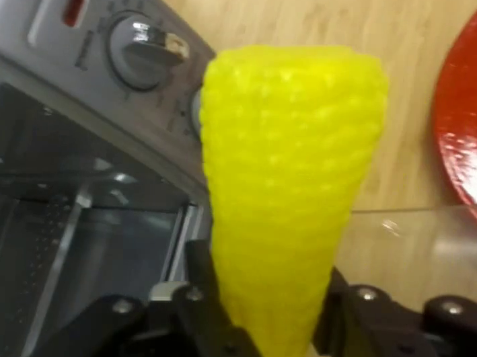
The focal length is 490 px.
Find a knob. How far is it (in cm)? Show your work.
Location: (147, 48)
Opposite edges: (118, 22), (166, 74)
Apparent size = sqrt((166 - 118)^2 + (74 - 22)^2) = 71 px
Real size ≈ 3.7 cm
Depth = focal length * real size / apparent size = 490 * 3.7 / 71 = 25.5 cm
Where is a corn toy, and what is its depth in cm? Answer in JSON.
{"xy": [292, 99], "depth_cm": 10.5}
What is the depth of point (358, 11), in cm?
40.0
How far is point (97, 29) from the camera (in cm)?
25.1
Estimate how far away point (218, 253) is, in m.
0.14
